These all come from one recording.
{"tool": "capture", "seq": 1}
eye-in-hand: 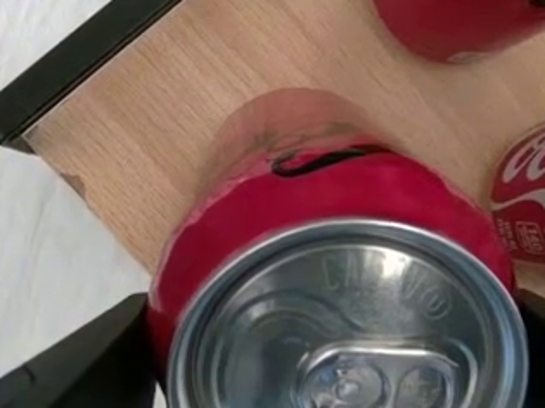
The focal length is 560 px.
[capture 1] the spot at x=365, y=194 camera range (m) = 0.080
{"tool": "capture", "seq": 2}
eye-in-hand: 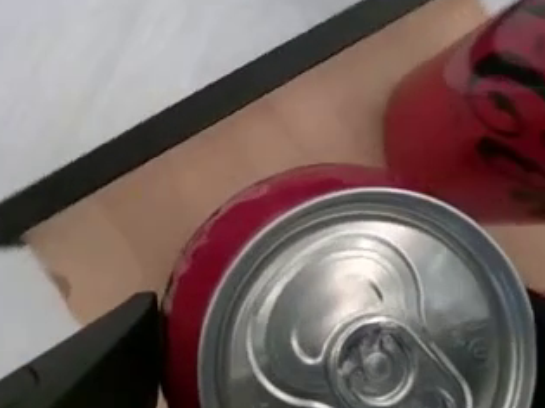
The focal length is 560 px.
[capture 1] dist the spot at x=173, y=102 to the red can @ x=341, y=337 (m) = 0.139
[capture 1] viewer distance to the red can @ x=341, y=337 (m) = 0.082
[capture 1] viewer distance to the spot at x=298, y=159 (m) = 0.090
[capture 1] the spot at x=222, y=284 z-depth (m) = 0.078
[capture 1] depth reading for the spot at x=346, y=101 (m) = 0.207
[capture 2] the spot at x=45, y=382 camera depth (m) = 0.067
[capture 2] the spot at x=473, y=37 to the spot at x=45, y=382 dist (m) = 0.153
